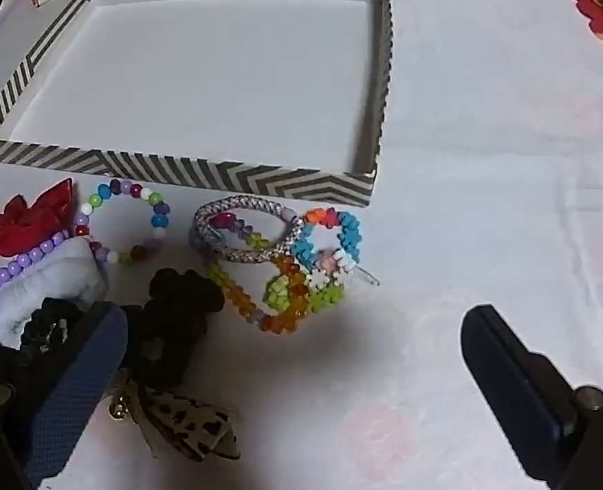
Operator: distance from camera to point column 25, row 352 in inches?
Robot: 8.2 in
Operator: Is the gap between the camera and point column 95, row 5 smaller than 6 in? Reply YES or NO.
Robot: NO
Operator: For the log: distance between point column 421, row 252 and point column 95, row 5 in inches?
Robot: 16.8 in
